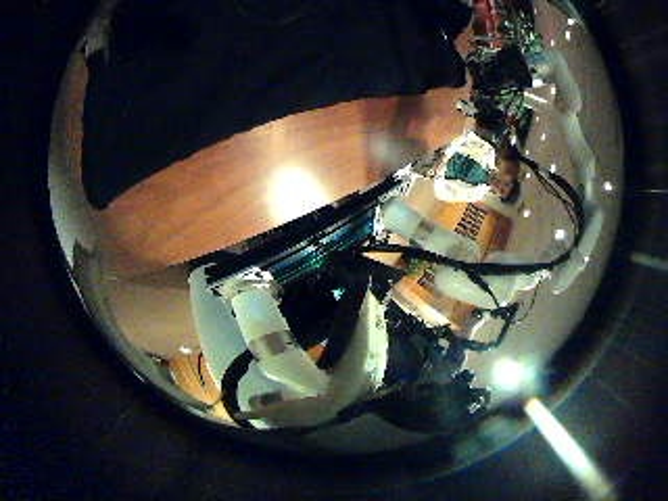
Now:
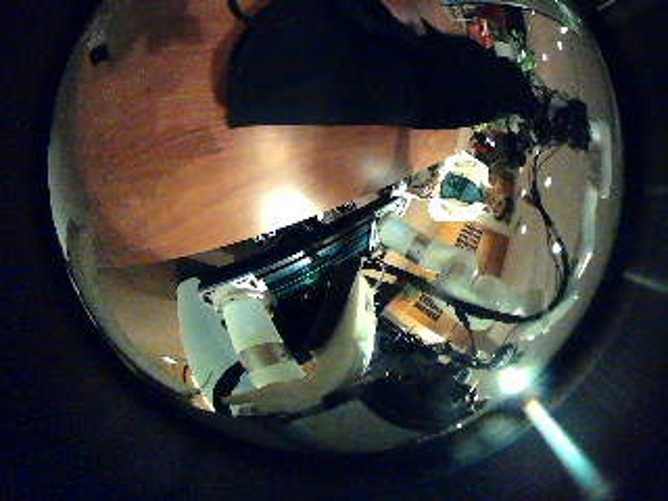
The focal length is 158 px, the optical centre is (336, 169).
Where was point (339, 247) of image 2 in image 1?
[342, 233]
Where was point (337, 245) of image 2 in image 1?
[340, 231]
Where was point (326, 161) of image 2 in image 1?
[326, 154]
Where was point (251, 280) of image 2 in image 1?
[257, 272]
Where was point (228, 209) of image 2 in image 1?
[228, 212]
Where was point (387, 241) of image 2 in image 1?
[391, 225]
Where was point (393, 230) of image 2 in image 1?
[397, 215]
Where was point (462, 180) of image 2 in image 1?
[468, 161]
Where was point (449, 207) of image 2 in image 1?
[454, 188]
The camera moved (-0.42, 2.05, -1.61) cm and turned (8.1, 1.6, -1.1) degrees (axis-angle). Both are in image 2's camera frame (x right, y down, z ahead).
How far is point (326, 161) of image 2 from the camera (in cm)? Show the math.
Same point in image 1: (326, 154)
Lens distortion: small
Corrected for the turn = (326, 154) rotated by (-8.1, -1.6, 1.1) degrees = (322, 176)
Disparity in y = 176 - 161 = 15 px
Pixels from centre = 176 - 169 = 7 px
Depth = (focal length * move down - pixels from centre * move ahead) / disparity = (158 * 2.05 - 7 * (-1.61)) / 15 = (323.9 - (-11.27)) / 15 = 335.17 / 15 = 22.3 cm
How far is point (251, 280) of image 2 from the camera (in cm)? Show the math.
Same point in image 1: (257, 272)
Lens distortion: too large to triangulate
Depth ~ 24.2 cm
